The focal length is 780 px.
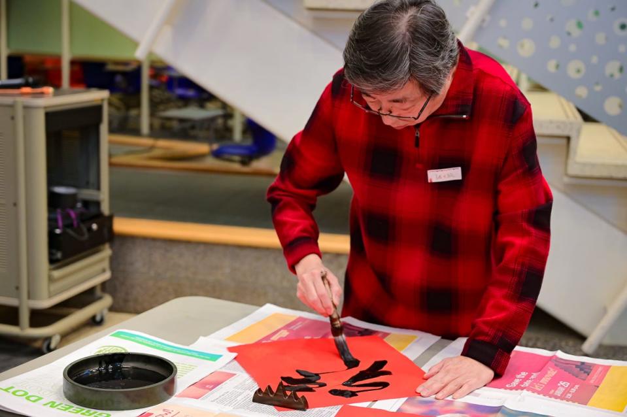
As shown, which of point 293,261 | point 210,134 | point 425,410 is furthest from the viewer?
point 210,134

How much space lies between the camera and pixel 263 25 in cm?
279

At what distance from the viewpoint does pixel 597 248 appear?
274cm

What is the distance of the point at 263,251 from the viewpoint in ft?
10.2

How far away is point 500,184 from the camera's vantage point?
1.35 m

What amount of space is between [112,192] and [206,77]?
1778 mm

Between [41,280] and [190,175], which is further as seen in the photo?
[190,175]

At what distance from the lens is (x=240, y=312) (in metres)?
1.56

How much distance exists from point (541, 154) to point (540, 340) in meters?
0.76

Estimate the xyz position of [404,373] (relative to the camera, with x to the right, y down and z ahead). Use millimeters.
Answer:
(146, 266, 1253)

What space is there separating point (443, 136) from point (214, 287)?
193cm

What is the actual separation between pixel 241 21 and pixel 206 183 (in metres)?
2.08

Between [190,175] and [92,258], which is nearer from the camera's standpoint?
[92,258]

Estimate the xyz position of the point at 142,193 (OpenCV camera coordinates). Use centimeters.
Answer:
(-97, -8, 443)

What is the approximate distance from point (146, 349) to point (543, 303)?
6.17 feet

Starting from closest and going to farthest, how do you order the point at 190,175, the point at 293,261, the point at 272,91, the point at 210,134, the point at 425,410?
the point at 425,410, the point at 293,261, the point at 272,91, the point at 190,175, the point at 210,134

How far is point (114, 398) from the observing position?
1057 mm

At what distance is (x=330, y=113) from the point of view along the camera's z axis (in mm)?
1483

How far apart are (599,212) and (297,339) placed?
5.50 feet

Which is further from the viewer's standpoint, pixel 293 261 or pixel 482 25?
pixel 482 25

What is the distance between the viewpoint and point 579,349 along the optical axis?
287cm

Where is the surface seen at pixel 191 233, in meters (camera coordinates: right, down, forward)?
(-0.50, 0.10, 3.18)

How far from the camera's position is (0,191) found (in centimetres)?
269
